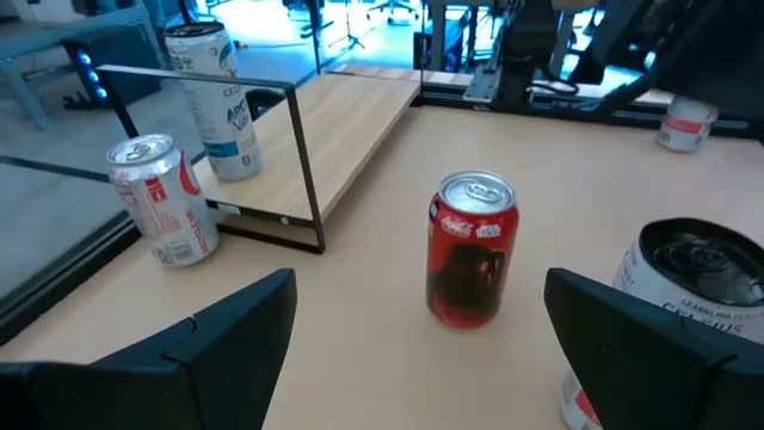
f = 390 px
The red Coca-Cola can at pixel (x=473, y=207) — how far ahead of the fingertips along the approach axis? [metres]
roughly 0.162 m

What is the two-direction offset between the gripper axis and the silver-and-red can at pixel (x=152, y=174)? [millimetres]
217 mm to the left, 23 mm down

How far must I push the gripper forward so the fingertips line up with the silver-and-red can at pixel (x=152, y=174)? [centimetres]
roughly 23.5 cm

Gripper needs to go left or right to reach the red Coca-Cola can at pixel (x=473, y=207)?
right

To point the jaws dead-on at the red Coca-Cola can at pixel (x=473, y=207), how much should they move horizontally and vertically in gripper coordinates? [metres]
0.051 m to the right, 0.029 m down

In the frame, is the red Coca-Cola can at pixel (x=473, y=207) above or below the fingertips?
above

